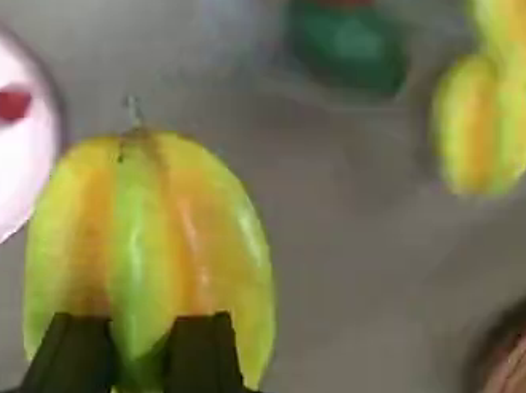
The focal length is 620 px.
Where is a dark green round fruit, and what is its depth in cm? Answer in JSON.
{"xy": [348, 46], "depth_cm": 41.1}
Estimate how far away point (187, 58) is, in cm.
49.2
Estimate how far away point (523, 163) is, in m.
0.438
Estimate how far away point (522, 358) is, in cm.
50.6
